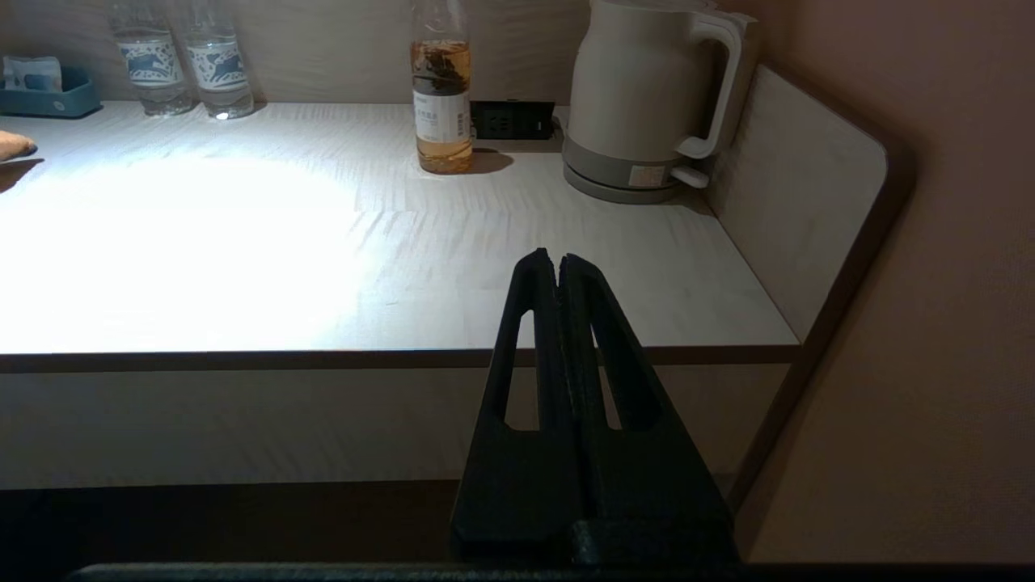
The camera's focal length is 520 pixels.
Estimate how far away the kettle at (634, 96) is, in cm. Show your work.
Actual span: about 16.6 cm
Edge pixels: (573, 88), (740, 112)
Span in pixels = sqrt((740 - 573)^2 + (112 - 88)^2) = 169 px
Depth = focal length * actual span / span in pixels = 520 * 16.6 / 169 = 51.1 cm
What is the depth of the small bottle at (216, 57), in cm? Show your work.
Actual span: about 6.3 cm
Edge pixels: (191, 64), (239, 51)
Span in pixels = sqrt((239 - 191)^2 + (64 - 51)^2) = 50 px
Depth = focal length * actual span / span in pixels = 520 * 6.3 / 50 = 65.5 cm
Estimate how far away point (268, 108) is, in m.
0.744
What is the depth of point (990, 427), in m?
0.286
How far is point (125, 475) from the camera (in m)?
0.437
